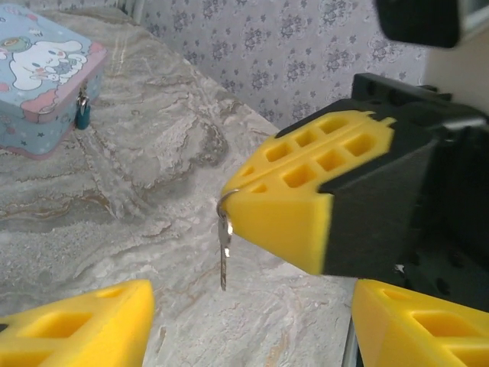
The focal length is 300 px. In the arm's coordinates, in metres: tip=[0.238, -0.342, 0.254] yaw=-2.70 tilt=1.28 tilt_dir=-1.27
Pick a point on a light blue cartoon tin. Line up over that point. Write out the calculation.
Light blue cartoon tin: at (51, 66)
Going straight down, the gripper lands: below the image
Error right in the image ≈ -0.189 m
Error up in the image ≈ 0.298 m
Image right, in the arm's axes = (cos(yaw), sin(yaw)) = (cos(-2.70), sin(-2.70)) = (-0.904, -0.427)
Image up, in the arm's axes = (-sin(yaw), cos(yaw)) = (0.427, -0.904)
Move = error right · image right + error up · image up = -0.189 · (-0.904, -0.427) + 0.298 · (0.427, -0.904) = (0.298, -0.189) m
New position = tip + move = (0.238, -0.342) + (0.298, -0.189) = (0.536, -0.531) m
Distance to move = √(0.298² + (-0.189)²) = 0.353 m
Already lined up (within 0.02 m)? 0.353 ≥ 0.02, so no
